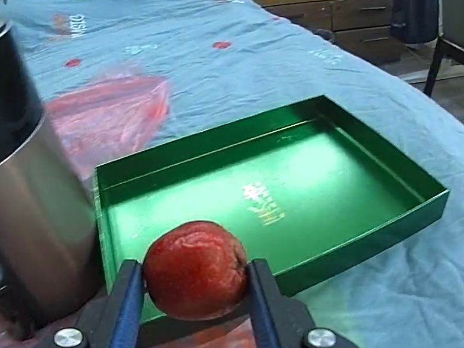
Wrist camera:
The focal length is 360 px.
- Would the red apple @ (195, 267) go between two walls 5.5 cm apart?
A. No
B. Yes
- B.
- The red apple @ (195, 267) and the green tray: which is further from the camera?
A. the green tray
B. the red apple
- A.
